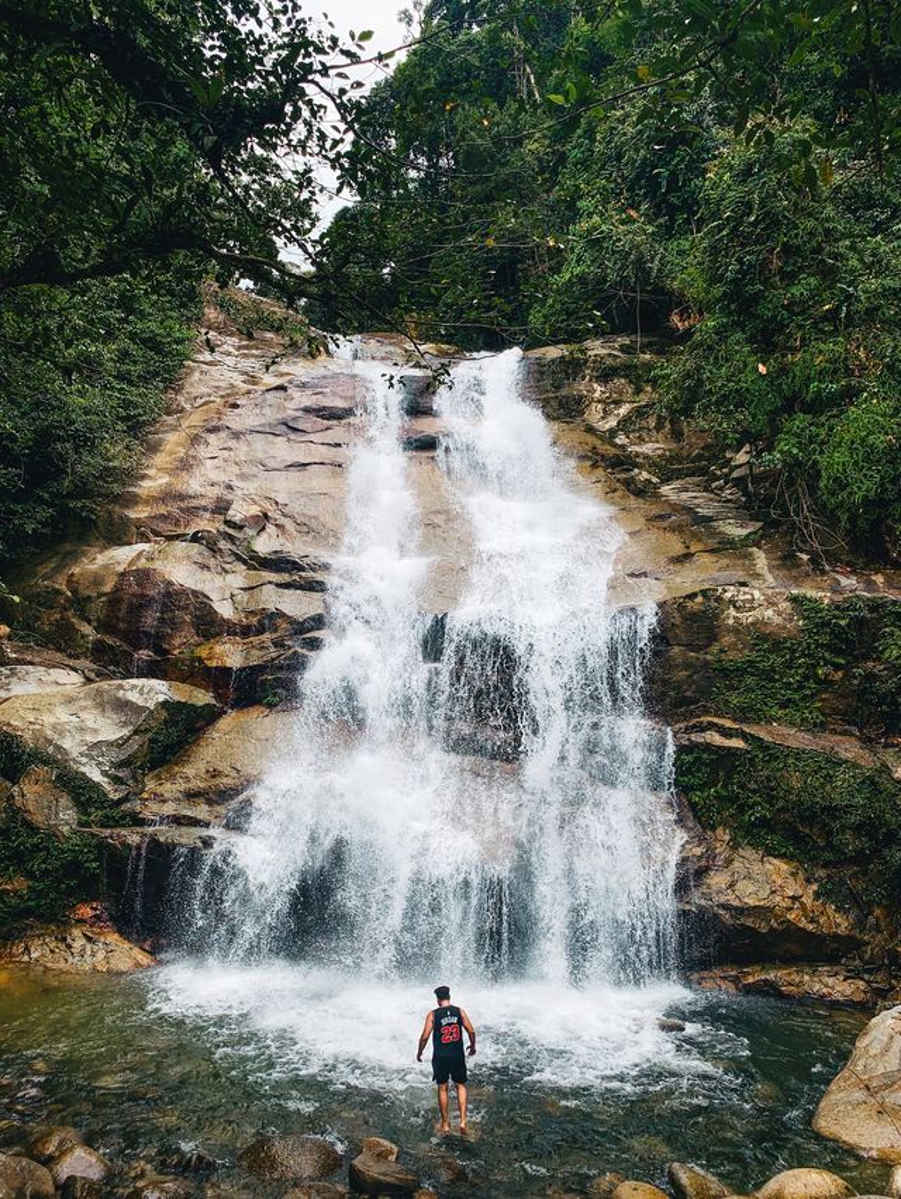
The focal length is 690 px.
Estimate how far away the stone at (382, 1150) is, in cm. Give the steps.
Edges: (361, 1145), (399, 1152)
True size: about 33.1 cm
Size in the image = sqrt((399 - 361)^2 + (1152 - 1145)^2) = 39 px
Distance = focal length * true size / size in the image = 690 * 33.1 / 39 = 585.6 cm
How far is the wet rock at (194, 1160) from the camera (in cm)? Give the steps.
Edges: (173, 1162), (216, 1164)
True size: about 35.7 cm
Size in the image = sqrt((216 - 173)^2 + (1164 - 1162)^2) = 43 px
Distance = focal length * true size / size in the image = 690 * 35.7 / 43 = 572.9 cm
